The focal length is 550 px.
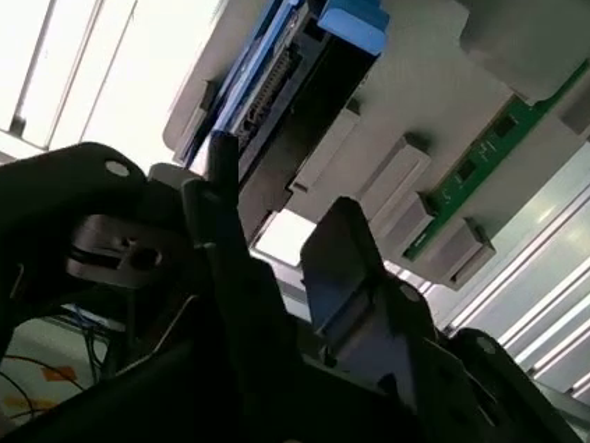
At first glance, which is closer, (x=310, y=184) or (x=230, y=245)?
(x=230, y=245)

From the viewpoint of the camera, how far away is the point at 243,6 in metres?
0.277

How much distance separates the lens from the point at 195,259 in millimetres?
98

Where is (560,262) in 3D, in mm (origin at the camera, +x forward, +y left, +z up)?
(374, -170, -27)

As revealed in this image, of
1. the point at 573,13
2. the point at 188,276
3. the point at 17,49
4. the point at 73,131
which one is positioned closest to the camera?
the point at 188,276

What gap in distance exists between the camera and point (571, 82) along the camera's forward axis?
273mm

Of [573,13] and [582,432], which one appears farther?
[582,432]

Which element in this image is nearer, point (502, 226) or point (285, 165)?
point (285, 165)

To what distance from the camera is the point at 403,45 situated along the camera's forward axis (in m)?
0.288

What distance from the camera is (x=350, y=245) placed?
0.134 metres

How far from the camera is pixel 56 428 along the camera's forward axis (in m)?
0.062

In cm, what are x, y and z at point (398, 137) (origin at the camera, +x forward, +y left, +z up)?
(31.5, -5.7, 4.7)

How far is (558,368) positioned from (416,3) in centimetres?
29.5

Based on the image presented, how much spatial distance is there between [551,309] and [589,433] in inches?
4.63

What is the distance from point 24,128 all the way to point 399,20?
0.722 ft

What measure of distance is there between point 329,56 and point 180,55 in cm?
17.4

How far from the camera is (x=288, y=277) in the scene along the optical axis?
376mm

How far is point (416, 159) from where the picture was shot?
1.023ft

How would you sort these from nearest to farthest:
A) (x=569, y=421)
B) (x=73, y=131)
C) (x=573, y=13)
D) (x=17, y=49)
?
(x=573, y=13) → (x=17, y=49) → (x=73, y=131) → (x=569, y=421)

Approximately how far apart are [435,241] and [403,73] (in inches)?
4.22

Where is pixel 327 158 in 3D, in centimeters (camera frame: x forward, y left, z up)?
(31.1, -1.7, 3.5)

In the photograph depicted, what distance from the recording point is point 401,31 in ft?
0.936

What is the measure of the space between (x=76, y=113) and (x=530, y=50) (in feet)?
0.808
